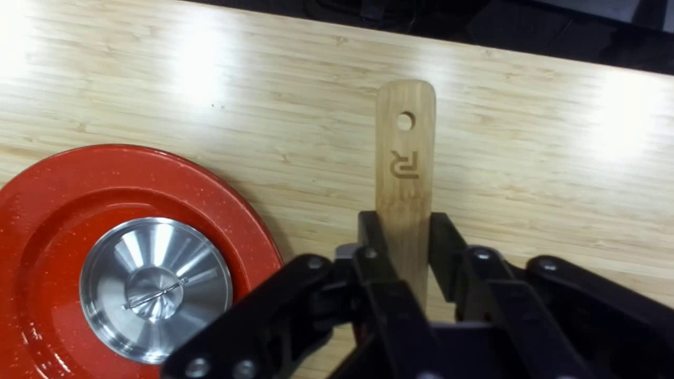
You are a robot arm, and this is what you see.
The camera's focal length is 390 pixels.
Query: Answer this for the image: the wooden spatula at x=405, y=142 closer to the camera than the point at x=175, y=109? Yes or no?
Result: Yes
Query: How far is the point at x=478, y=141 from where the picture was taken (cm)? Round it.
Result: Roughly 30 centimeters
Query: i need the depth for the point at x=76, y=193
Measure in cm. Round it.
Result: Roughly 30 centimeters
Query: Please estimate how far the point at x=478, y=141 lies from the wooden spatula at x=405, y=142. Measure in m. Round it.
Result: Roughly 0.17 meters
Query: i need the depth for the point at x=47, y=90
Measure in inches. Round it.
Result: Roughly 12 inches
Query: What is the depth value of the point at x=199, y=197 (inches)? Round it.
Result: Roughly 12 inches
